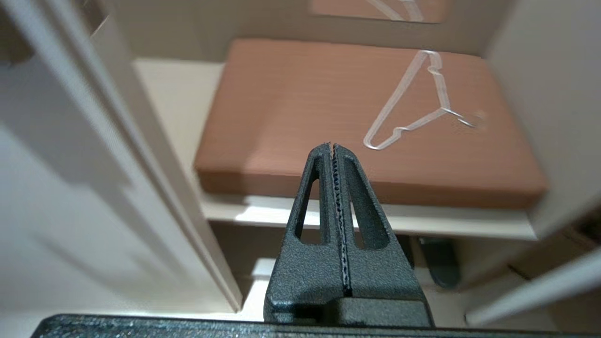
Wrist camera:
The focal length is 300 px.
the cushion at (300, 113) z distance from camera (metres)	0.657
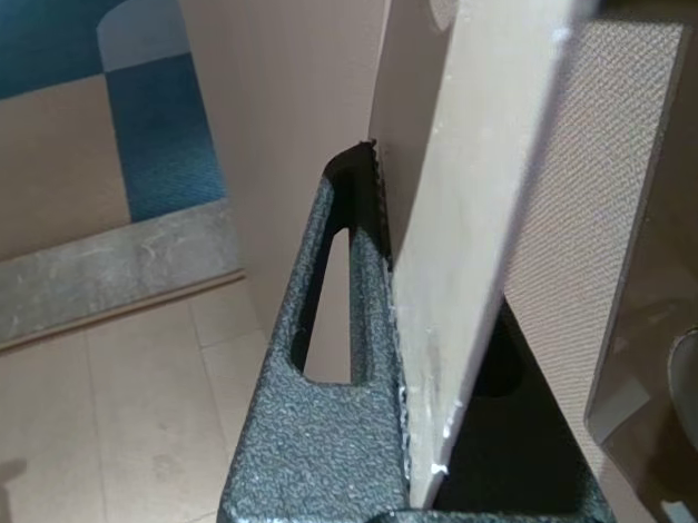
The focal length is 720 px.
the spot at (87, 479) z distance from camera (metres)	1.143
